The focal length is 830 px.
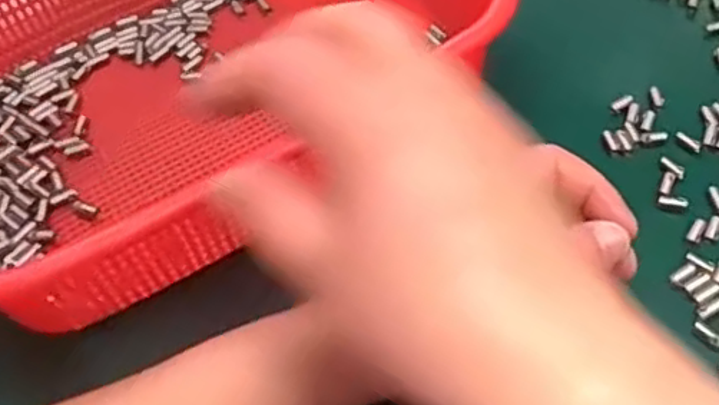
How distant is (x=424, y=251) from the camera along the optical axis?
193 mm

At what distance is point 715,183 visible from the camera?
369mm

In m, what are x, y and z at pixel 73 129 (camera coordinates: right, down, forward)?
(-0.145, -0.039, 0.434)

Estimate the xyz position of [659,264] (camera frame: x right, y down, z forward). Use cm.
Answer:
(13.0, 2.6, 35.2)

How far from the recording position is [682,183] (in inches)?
14.71

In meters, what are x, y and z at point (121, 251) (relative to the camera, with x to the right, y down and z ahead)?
(-0.089, 0.017, 0.323)

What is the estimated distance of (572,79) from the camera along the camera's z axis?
16.37 inches

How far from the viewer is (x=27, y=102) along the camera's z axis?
45.0 centimetres

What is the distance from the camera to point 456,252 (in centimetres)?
18.9

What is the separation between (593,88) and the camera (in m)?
0.41

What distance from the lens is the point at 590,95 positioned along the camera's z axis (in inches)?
16.11

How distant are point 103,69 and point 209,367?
0.23 metres

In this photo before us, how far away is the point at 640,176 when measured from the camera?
0.38m
